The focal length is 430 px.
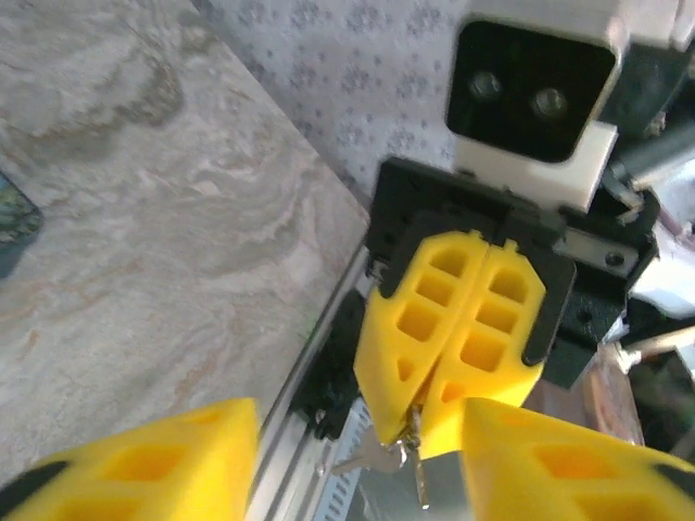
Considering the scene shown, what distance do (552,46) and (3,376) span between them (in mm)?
366

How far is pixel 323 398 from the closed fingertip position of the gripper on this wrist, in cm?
39.7

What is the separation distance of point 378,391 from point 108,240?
34.9cm

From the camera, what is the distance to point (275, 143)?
1.989 ft

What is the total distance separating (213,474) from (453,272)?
0.301 feet

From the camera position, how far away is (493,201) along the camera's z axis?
147 mm

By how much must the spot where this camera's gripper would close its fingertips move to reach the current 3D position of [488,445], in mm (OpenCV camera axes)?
(23, -2, -17)

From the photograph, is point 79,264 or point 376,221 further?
point 79,264

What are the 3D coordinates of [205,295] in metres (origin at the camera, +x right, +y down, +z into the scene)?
(-0.148, 0.035, 0.427)

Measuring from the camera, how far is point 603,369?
720 mm

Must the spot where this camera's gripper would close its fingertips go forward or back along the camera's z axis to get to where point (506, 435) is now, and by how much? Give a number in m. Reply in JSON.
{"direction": "back", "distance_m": 0.021}

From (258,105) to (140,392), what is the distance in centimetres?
42.7

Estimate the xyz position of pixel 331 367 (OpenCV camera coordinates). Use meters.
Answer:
(-0.024, 0.124, 0.496)

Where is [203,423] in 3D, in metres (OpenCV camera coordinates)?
(-0.027, 0.030, 0.077)

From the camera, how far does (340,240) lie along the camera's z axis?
24.69 inches

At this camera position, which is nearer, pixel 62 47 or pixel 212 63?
pixel 62 47

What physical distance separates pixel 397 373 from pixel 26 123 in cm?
41.6

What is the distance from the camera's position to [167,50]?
0.524 metres

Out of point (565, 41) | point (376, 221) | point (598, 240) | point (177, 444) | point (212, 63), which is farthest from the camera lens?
point (212, 63)

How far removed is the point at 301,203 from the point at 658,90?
509 mm

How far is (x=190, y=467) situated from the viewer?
0.063 meters

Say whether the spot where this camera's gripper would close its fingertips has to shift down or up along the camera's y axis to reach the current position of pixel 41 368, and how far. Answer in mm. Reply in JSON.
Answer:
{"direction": "down", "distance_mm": 43}

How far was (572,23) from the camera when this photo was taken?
0.339ft

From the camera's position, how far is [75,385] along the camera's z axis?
315 millimetres

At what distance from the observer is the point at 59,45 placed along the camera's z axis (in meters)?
0.417

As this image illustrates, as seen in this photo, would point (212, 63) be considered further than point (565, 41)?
Yes

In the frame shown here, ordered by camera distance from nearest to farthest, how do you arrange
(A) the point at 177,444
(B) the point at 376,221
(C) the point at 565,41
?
(A) the point at 177,444, (C) the point at 565,41, (B) the point at 376,221
